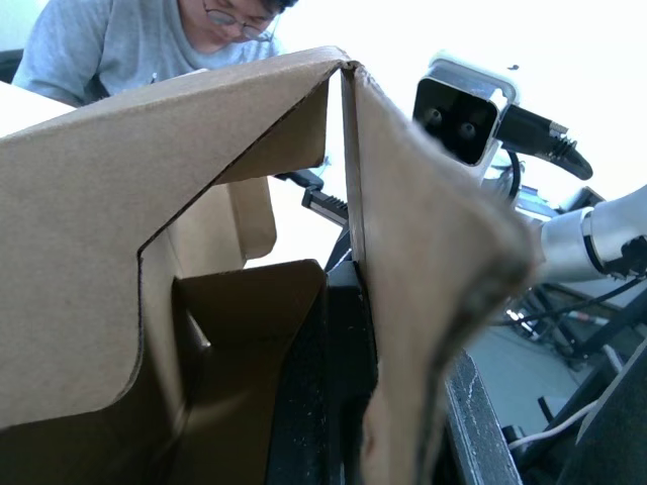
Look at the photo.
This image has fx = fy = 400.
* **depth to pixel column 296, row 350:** 66 mm
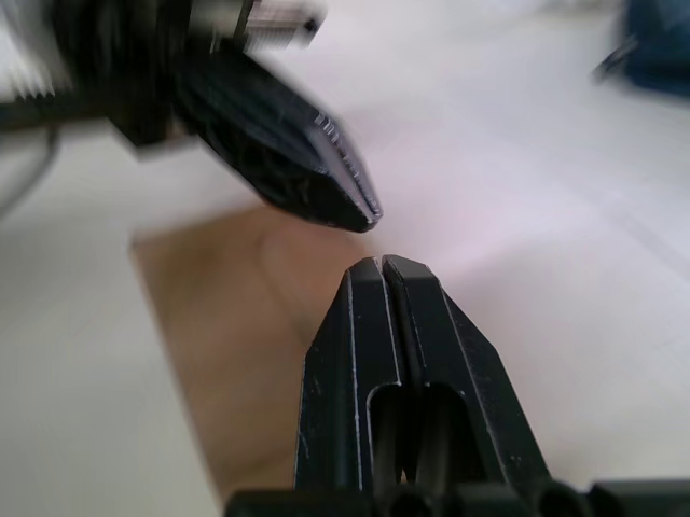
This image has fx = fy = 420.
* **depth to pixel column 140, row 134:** 130 mm
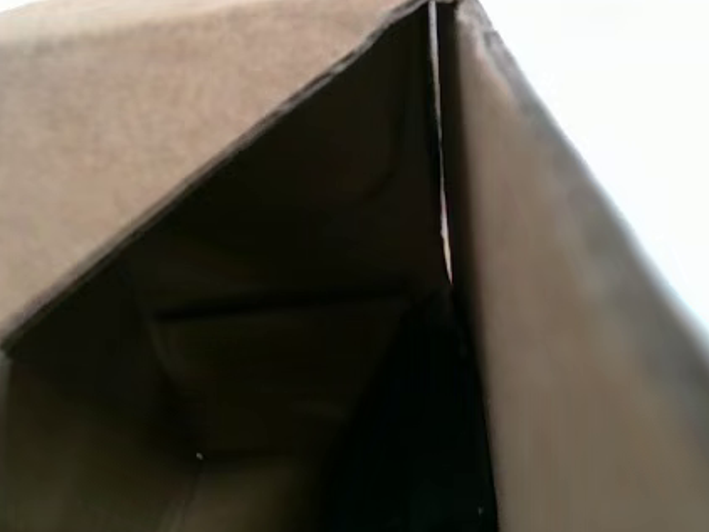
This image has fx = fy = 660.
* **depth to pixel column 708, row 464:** 35 mm
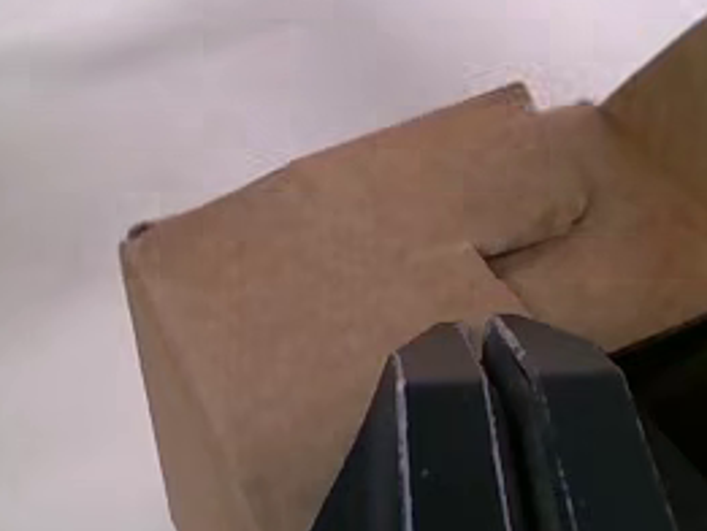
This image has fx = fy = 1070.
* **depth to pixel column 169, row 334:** 113 mm
